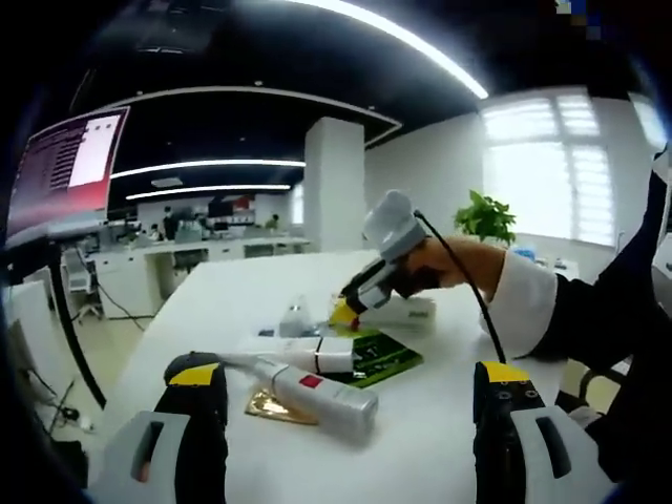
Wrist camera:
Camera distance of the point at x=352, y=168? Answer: about 3.11 m
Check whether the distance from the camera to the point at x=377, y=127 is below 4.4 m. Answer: yes
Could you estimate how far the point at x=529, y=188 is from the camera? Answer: about 1.75 m
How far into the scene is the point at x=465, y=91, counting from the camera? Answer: about 1.86 m
